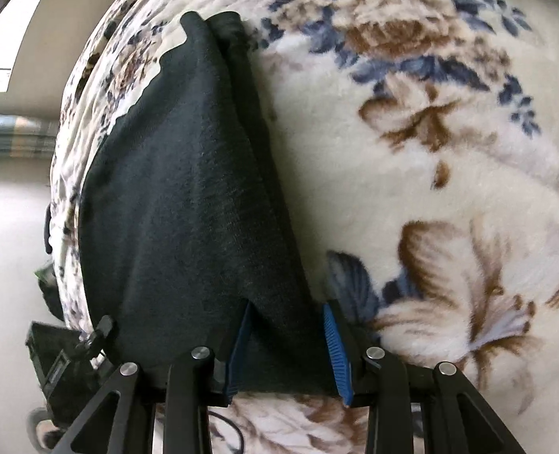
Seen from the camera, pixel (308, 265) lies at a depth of 0.156m.
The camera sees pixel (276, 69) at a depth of 0.165m.
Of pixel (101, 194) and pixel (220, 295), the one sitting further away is pixel (101, 194).
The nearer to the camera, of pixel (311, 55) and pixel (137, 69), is pixel (311, 55).
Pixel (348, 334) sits 0.088m from the camera.
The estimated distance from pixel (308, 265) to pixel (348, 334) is 0.072m.
